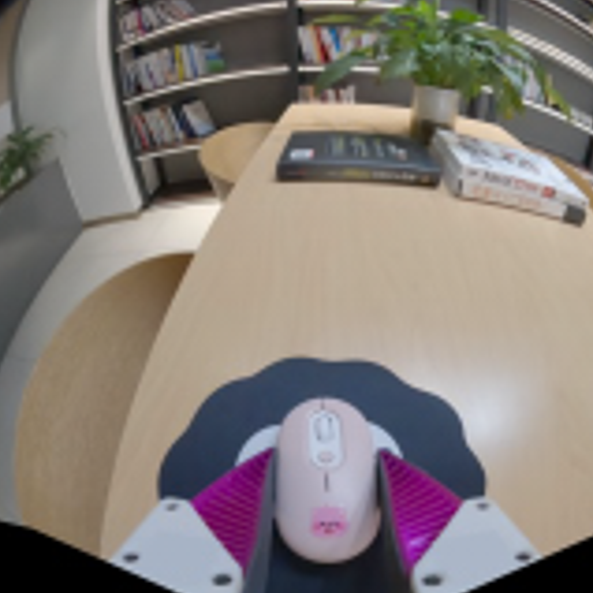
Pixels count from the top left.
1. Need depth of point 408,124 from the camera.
Looking through the camera, point 408,124 is about 28.6 in away.
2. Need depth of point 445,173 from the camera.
Looking through the camera, point 445,173 is about 18.7 in away.
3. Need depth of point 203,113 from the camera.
Looking through the camera, point 203,113 is about 71.3 in away.
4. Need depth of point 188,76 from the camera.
Looking through the camera, point 188,76 is about 60.8 in away.
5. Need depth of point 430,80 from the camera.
Looking through the camera, point 430,80 is about 18.9 in away.
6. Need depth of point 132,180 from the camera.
Looking through the camera, point 132,180 is about 76.5 in away.
